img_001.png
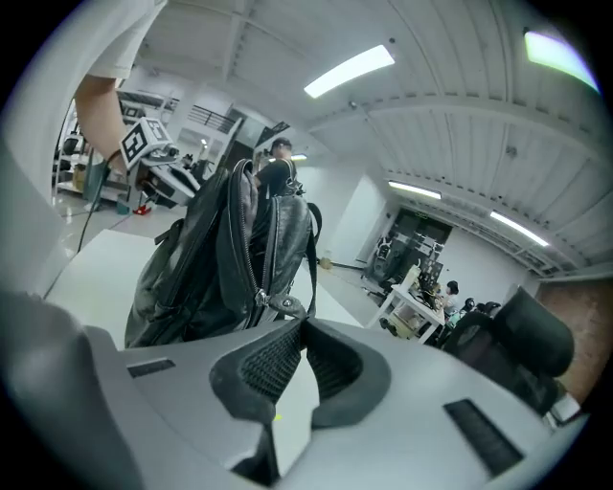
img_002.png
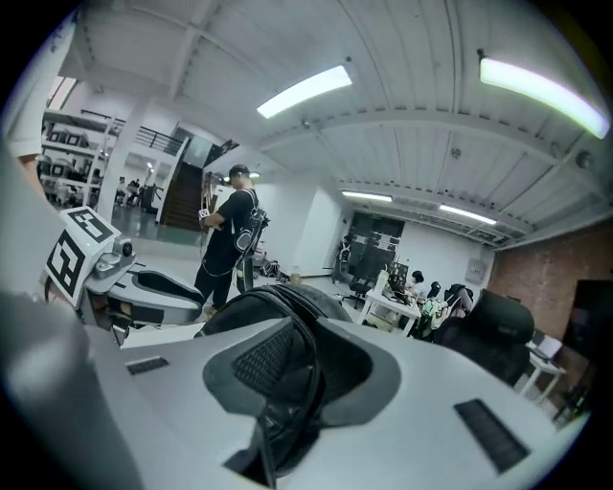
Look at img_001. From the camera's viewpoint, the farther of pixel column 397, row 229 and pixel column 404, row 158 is pixel column 397, row 229.
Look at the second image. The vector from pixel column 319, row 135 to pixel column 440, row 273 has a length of 4.38 m.
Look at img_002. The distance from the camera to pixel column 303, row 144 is 2.51 m.
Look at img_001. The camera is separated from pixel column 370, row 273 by 4.31 m.
